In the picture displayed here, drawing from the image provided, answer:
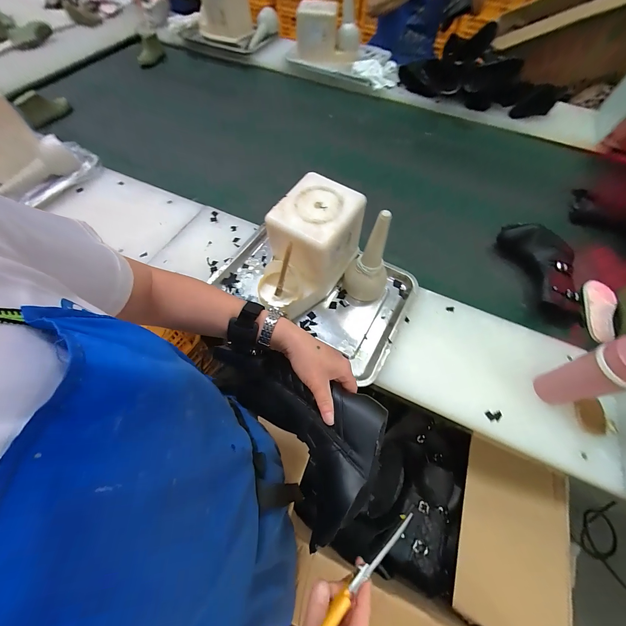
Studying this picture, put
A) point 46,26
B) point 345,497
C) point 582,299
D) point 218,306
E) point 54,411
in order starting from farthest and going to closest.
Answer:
1. point 46,26
2. point 582,299
3. point 218,306
4. point 345,497
5. point 54,411

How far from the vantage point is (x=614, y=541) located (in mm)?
1000

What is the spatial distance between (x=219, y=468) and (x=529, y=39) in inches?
65.08

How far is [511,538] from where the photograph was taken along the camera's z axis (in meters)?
0.544

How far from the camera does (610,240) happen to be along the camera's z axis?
0.765m

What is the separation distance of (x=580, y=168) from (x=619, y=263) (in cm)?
38.3

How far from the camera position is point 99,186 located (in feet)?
2.387

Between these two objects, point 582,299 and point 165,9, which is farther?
point 165,9

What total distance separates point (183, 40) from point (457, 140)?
109.5cm

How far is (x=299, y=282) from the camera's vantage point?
1.805 feet

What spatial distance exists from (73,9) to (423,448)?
2155 mm

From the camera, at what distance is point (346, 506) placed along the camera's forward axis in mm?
290

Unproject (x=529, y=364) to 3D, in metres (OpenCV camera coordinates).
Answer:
(0.422, 0.101, 0.547)

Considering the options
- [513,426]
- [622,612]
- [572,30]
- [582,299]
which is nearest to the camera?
[513,426]

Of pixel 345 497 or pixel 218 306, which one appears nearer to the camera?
pixel 345 497

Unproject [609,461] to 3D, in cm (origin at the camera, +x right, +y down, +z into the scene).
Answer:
(48.3, 24.1, 45.7)

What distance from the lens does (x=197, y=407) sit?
0.682 ft

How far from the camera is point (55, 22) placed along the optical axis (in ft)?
3.803

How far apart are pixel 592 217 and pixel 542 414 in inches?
25.60

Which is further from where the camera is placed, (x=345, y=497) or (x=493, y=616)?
(x=493, y=616)

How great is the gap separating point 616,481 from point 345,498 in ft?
1.561

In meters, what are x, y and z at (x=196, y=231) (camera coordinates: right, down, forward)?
(-0.278, -0.194, 0.669)

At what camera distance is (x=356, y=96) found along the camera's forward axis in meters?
1.040
